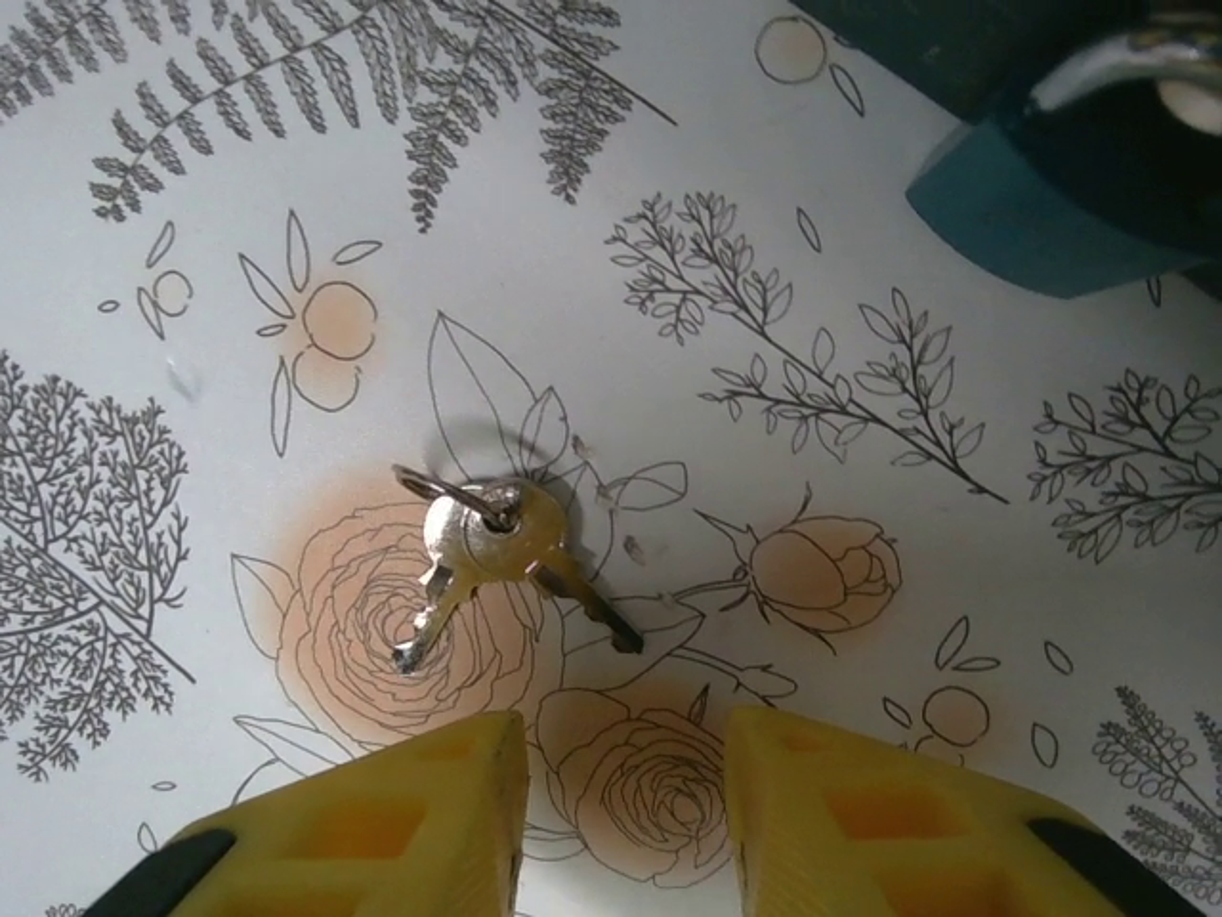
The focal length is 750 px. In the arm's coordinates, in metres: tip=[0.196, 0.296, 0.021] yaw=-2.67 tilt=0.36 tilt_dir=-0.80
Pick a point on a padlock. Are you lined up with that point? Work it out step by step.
Padlock: pixel (1060, 191)
Going straight down, the gripper lands at: (633, 709)
Error right in the image: about 0.042 m
Error up in the image: about 0.060 m
Image right, in the arm's axes = (cos(yaw), sin(yaw)) = (cos(-2.67), sin(-2.67)) = (-0.891, -0.454)
Image up, in the arm's axes = (-sin(yaw), cos(yaw)) = (0.454, -0.891)
Move = error right * image right + error up * image up = 0.042 * (-0.891, -0.454) + 0.060 * (0.454, -0.891) = (-0.010, -0.073) m
New position = tip + move = (0.196, 0.296) + (-0.010, -0.073) = (0.186, 0.223) m
Length of the move = sqrt((-0.010)^2 + (-0.073)^2) = 0.074 m
Lined up (within 0.02 m)? 0.074 >= 0.02, so no
